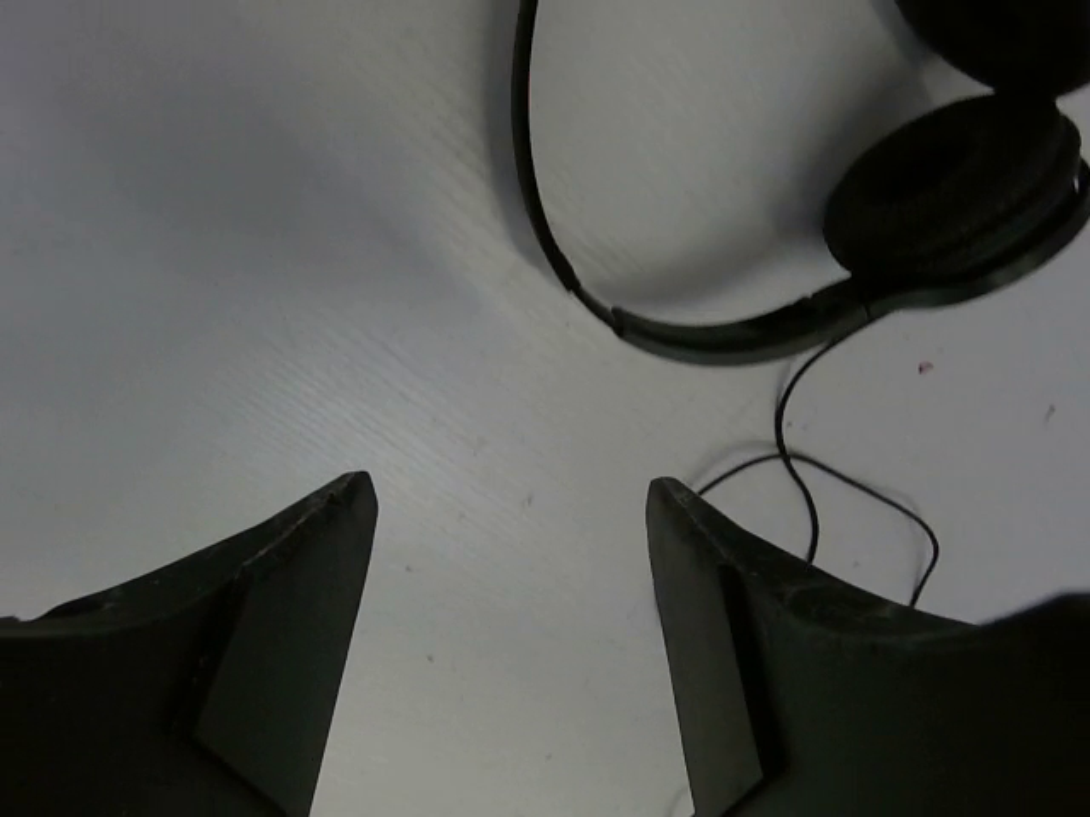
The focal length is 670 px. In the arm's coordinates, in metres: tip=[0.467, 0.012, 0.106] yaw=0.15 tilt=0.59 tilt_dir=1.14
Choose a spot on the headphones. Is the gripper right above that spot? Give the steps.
Headphones: pixel (951, 191)
Where the gripper would land: (433, 373)
Error right in the image ≈ 0.142 m
Error up in the image ≈ 0.057 m
Image right, in the arm's axes = (cos(yaw), sin(yaw)) = (cos(0.15), sin(0.15)) = (0.989, 0.149)
Image up, in the arm's axes = (-sin(yaw), cos(yaw)) = (-0.149, 0.989)
Move = error right * image right + error up * image up = 0.142 * (0.989, 0.149) + 0.057 * (-0.149, 0.989) = (0.132, 0.078) m
Goal = tip + move = (0.467, 0.012) + (0.132, 0.078) = (0.599, 0.090) m
Distance to move = sqrt(0.132^2 + 0.078^2) = 0.153 m
Lined up (within 0.02 m)? 0.153 >= 0.02, so no
